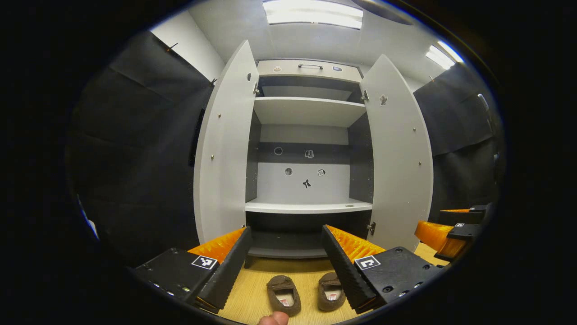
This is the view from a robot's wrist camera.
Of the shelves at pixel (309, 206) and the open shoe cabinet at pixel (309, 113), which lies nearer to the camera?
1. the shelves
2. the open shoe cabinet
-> 1. the shelves
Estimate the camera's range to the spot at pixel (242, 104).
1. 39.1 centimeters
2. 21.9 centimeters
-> 1. 39.1 centimeters
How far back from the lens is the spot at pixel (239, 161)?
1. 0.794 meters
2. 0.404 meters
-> 2. 0.404 meters
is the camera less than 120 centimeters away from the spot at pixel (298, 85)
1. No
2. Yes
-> 2. Yes
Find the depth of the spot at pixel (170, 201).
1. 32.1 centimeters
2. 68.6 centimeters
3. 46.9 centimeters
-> 2. 68.6 centimeters
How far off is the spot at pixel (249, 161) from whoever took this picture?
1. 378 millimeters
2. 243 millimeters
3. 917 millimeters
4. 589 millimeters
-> 4. 589 millimeters
